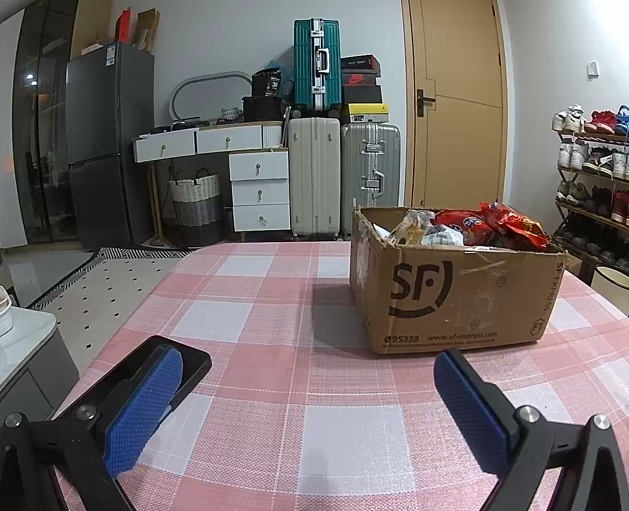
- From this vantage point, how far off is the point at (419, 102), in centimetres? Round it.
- Approximately 241 cm.
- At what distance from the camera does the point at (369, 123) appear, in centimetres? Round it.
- Looks like 202 cm.
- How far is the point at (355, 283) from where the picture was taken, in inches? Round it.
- Approximately 17 in.
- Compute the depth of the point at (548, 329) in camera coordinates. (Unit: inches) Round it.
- Somewhere near 13 in.
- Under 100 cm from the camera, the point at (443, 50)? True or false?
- False.
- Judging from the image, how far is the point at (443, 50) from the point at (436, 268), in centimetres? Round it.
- Around 301 cm, point to point.
